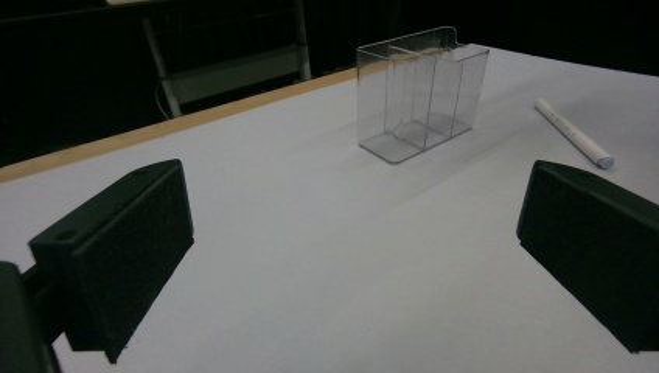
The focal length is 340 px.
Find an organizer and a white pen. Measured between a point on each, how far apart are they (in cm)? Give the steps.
Organizer: pixel (420, 70), depth ≈ 30.2 cm
White pen: pixel (596, 153), depth ≈ 30.9 cm
Offset across the image ≈ 18.0 cm
Depth offset = 30.9 - 30.2 = 0.7 cm
Straight-line distance = √(offset across the image² + depth offset²) = √(18.0² + 0.7²) = 18.0 cm
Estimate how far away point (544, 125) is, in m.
0.386
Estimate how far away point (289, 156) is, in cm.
37.4
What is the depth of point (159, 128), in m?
0.501
